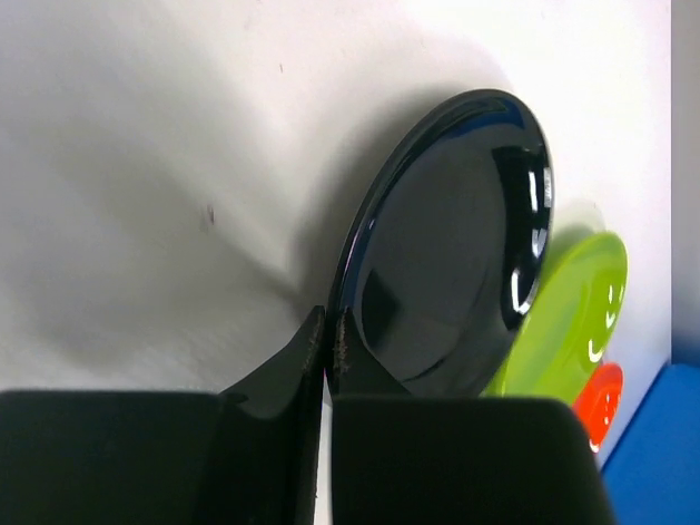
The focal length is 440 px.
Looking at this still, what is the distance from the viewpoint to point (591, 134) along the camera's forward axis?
0.251m

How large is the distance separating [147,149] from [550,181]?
7.18 inches

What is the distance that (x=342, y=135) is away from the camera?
0.473 ft

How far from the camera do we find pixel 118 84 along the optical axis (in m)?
0.101

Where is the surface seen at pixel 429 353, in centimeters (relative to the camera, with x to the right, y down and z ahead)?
(3.6, 4.2, 20.1)

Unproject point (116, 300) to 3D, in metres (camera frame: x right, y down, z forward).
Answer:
(-0.062, 0.010, 0.116)

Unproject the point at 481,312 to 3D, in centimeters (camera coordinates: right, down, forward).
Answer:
(6.5, 2.5, 21.7)

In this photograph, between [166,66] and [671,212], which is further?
[671,212]

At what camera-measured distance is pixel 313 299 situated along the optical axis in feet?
0.519

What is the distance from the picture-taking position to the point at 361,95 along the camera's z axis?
144 mm

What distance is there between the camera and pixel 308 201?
0.144m

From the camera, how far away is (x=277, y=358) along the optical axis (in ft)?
0.317

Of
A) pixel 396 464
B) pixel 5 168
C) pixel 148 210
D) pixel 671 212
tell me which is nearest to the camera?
pixel 396 464

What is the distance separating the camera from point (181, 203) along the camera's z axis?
0.119 meters

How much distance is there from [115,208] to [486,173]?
0.474 ft

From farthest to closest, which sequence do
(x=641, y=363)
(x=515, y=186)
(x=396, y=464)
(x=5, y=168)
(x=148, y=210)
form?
(x=641, y=363), (x=515, y=186), (x=148, y=210), (x=5, y=168), (x=396, y=464)

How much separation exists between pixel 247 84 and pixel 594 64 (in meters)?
0.200

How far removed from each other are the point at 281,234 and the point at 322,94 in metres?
0.045

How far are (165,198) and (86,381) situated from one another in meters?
0.054

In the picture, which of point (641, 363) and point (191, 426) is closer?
point (191, 426)

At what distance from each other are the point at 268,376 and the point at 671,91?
0.360 metres

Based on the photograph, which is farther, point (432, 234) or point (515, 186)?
point (515, 186)

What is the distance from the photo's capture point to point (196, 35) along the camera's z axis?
4.24 inches
